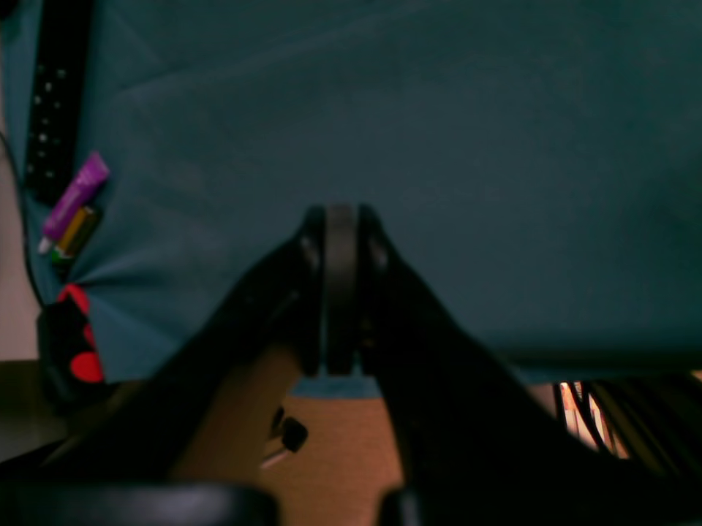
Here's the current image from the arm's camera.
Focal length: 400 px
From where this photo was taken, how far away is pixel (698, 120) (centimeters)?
14.1 cm
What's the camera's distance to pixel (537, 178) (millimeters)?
161 mm
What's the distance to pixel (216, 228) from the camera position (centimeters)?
22.9 cm
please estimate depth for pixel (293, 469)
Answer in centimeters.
111.6 cm
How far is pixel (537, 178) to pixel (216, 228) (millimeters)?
168 mm
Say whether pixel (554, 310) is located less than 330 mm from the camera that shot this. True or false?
true
